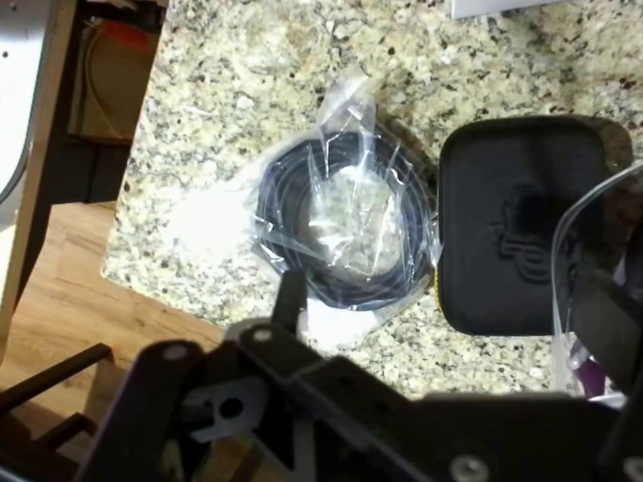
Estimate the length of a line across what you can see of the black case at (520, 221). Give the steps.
True size ≈ 13.3 cm
Opposite edges: (517, 335), (524, 117)
Size in the image = √((524 − 517)² + (335 − 117)²) = 218 px
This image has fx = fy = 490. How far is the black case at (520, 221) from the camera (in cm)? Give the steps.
Depth = focal length × true size ÷ size in the image = 490 × 13.3 ÷ 218 = 29.9 cm
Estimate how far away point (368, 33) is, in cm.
34.8
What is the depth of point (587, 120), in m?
0.333
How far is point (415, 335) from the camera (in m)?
0.373
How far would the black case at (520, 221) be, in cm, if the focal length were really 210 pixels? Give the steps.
Depth = focal length × true size ÷ size in the image = 210 × 13.3 ÷ 218 = 12.8 cm
